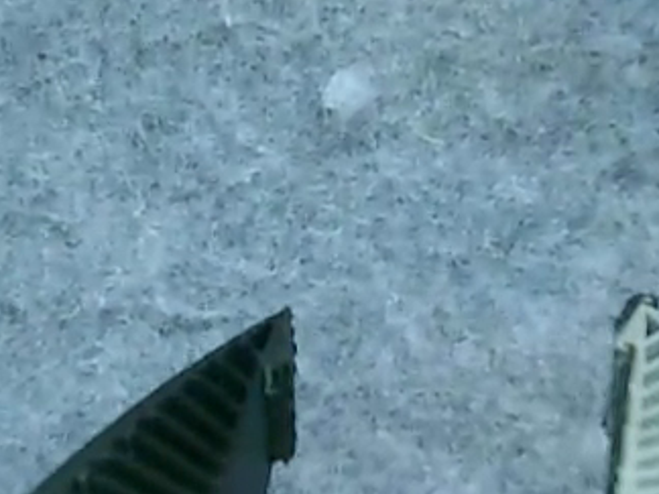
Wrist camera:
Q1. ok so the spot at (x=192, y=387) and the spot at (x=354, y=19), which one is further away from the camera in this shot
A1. the spot at (x=354, y=19)

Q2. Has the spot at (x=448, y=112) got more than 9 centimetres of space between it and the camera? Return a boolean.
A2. true

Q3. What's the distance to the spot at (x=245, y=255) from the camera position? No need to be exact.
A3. 14 centimetres

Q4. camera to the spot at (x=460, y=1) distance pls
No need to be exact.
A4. 13 centimetres

